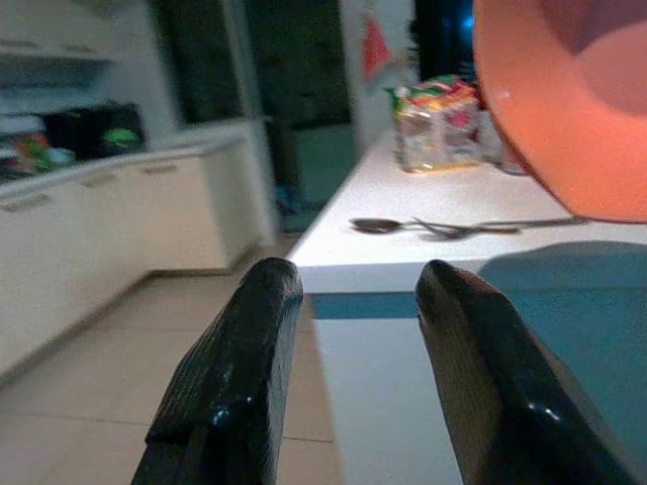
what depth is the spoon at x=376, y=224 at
50 cm

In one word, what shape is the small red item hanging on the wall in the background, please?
Triangular

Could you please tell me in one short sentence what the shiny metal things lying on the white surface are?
They are pieces of cutlery, including a spoon and a fork.

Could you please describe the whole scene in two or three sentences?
The photo shows a kitchen-like room, with a white countertop on the right holding some metal cutlery and a colourful packet. Two dark gripper fingers reach in from the bottom, and a large orange object fills the upper right corner. Pale cabinets with a cluttered worktop run along the left, above a light tiled floor.

